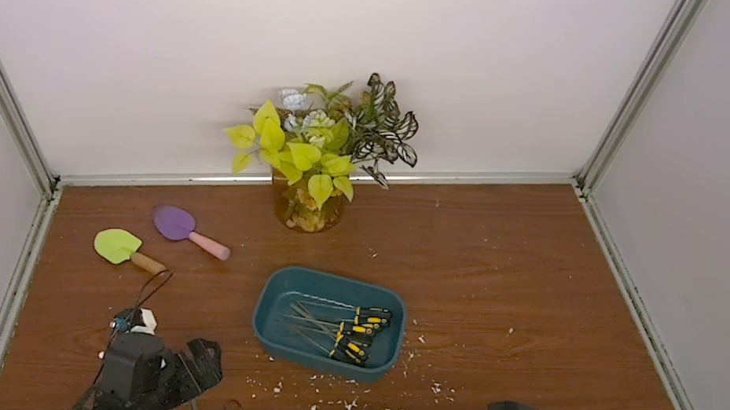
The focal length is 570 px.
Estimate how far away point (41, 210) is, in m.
1.26
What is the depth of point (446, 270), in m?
1.09
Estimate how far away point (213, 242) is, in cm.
111.2
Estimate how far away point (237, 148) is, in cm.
100.7
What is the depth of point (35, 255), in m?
1.15
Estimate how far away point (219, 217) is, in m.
1.18
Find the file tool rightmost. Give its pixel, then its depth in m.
(360, 309), 1.009 m
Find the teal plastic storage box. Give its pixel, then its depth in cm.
(329, 323), 99.5 cm
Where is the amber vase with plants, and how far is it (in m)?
(317, 138), 1.038 m
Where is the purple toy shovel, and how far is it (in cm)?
(179, 226), 116.8 cm
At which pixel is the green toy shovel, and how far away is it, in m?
(119, 247), 1.126 m
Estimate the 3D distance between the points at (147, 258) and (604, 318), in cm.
84.6
